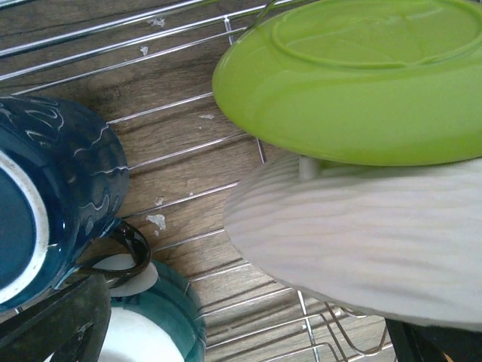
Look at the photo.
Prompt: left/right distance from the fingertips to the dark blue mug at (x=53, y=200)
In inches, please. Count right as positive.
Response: -2.9

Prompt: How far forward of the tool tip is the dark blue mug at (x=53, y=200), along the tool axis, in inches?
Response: 1.1

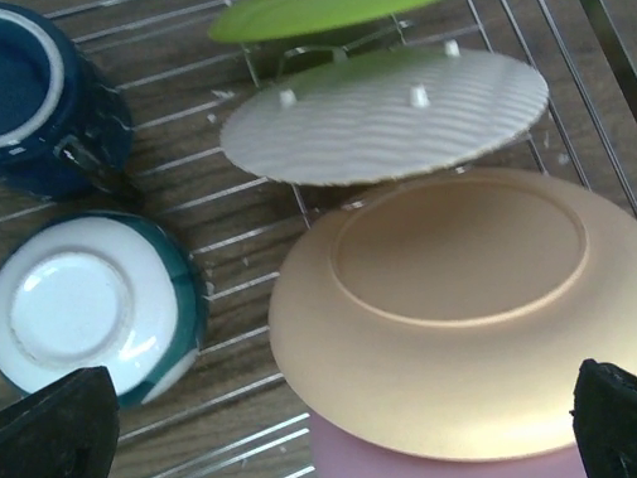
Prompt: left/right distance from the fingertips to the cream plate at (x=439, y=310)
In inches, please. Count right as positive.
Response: 1.6

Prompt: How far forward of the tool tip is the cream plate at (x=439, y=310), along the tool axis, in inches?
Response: 3.8

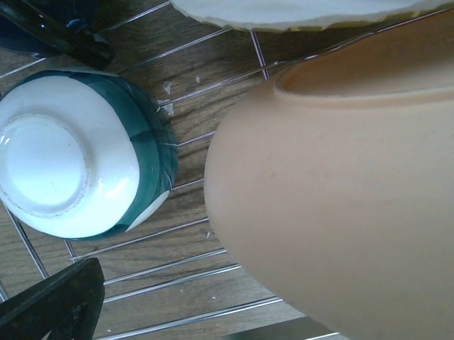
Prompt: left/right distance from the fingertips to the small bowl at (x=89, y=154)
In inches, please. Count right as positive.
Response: -3.0

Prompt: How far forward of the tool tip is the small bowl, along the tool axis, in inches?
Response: 2.6

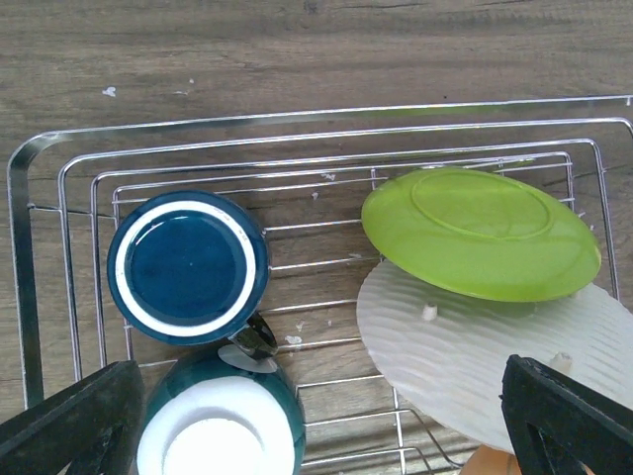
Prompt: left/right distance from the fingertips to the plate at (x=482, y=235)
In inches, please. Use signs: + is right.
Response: 3.8

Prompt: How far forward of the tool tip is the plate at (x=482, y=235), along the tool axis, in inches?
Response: 5.6

